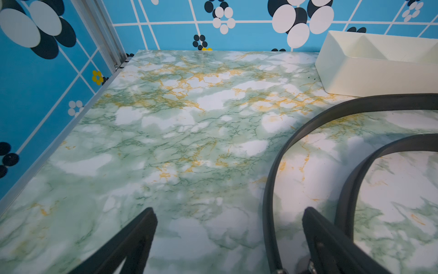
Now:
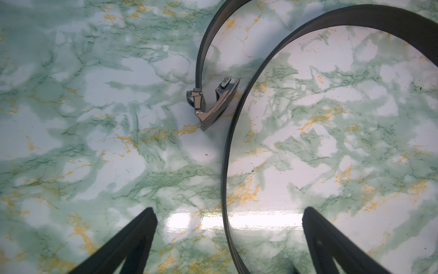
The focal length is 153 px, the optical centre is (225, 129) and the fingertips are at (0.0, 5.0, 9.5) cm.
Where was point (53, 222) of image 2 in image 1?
out of view
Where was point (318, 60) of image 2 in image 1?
[396, 194]
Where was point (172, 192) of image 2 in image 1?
out of view
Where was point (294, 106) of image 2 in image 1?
[411, 270]
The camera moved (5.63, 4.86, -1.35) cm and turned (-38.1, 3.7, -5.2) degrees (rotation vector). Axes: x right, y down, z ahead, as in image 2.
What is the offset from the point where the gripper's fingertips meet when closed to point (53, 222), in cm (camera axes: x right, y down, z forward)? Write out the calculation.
In image 1: out of view, so can't triangulate
Estimated depth ~ 17.4 cm
Right of the camera ~ -19.7 cm
Down from the camera ~ 9.9 cm
Offset = (right, down, depth) - fingertips = (-19.7, 9.9, 17.4) - (0.0, 5.0, 9.5) = (-19.7, 4.9, 7.9) cm
Would the fingertips close on that exact spot? no
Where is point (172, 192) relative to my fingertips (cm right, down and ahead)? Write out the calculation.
In image 1: out of view, so can't triangulate
Estimated depth ~ 19.0 cm
Right of the camera ~ -6.6 cm
Down from the camera ~ 7.3 cm
Offset = (right, down, depth) - fingertips = (-6.6, 7.3, 19.0) - (0.0, 5.0, 9.5) = (-6.6, 2.3, 9.5) cm
Would the fingertips close on that exact spot? no
